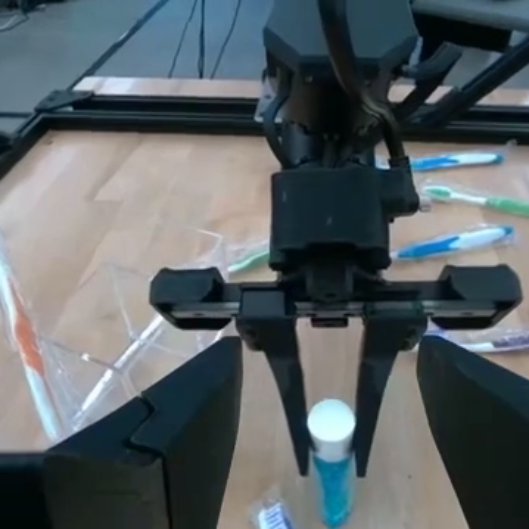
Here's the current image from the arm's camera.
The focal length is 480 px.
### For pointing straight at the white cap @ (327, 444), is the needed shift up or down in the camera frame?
down

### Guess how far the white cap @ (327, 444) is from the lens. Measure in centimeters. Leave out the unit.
21.3

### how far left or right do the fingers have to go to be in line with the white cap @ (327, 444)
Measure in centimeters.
0.9 right

